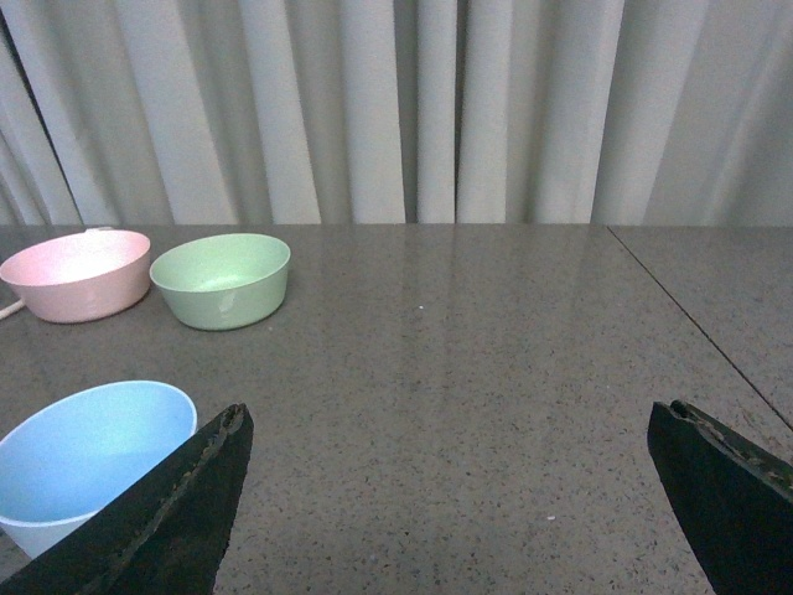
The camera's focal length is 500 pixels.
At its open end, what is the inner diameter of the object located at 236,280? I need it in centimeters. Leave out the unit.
11.4
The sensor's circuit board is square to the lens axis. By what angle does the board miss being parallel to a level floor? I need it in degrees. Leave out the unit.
61
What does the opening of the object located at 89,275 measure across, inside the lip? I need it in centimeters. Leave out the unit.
11.2
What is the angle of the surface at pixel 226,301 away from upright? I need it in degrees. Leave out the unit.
14
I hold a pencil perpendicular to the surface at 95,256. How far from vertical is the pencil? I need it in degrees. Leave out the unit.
61
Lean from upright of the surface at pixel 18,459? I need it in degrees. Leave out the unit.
10
